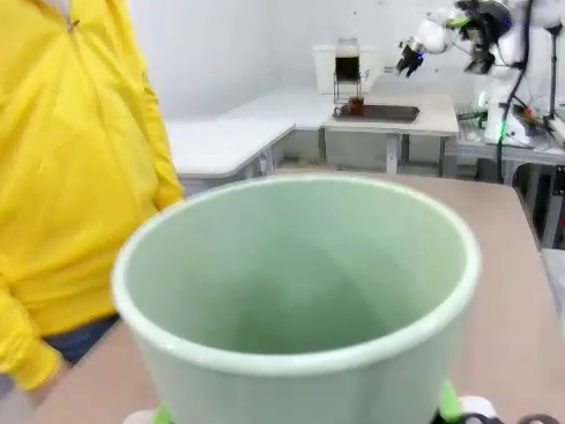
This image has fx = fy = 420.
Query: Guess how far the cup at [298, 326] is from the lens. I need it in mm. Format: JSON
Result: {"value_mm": 142}
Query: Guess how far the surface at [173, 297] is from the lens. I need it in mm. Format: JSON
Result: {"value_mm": 111}
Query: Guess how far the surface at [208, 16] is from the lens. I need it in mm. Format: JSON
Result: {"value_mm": 2575}
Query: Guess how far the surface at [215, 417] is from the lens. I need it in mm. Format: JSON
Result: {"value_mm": 71}
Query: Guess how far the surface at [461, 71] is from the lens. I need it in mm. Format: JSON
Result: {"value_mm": 3065}
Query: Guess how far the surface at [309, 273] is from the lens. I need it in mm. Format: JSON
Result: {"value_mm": 136}
